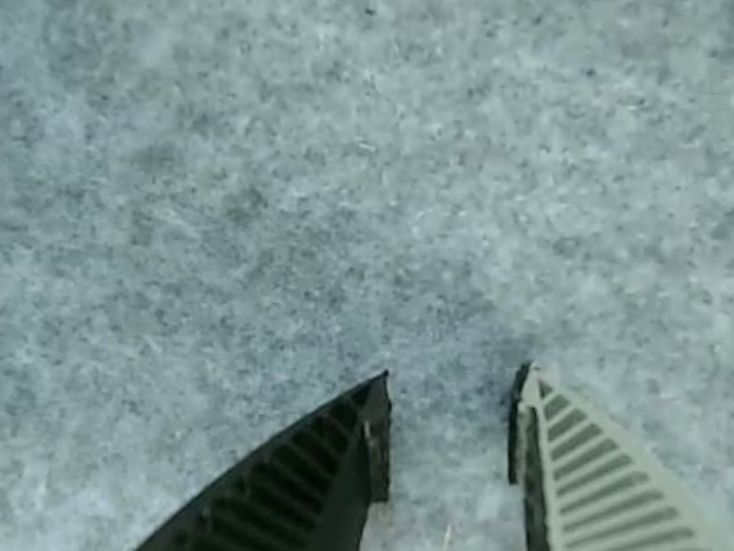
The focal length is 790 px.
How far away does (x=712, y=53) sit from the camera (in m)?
0.113

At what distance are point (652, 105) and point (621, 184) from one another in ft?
0.040

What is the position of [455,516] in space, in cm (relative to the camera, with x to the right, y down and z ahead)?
(1.4, 3.9, 12.5)

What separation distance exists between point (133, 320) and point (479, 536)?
65 millimetres

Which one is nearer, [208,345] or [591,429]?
[591,429]

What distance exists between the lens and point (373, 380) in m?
0.121

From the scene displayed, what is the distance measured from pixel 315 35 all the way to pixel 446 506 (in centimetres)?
7.6

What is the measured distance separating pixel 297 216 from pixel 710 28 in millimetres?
67

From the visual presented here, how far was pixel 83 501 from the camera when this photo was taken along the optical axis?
134mm

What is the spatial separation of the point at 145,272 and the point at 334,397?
3.7cm

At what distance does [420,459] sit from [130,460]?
0.156 feet

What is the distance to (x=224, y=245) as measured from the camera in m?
0.126

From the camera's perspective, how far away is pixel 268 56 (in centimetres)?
12.2

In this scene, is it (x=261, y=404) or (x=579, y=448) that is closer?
(x=579, y=448)

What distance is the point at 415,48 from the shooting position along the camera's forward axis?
0.119 metres

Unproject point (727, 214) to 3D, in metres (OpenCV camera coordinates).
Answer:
(0.054, -0.009, 0.115)

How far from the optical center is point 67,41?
0.412ft

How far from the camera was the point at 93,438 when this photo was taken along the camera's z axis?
5.22 inches

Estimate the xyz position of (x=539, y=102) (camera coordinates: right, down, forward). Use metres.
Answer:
(0.026, -0.026, 0.117)

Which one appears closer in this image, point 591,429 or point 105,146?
point 591,429

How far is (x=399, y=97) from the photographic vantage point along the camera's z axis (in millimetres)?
120
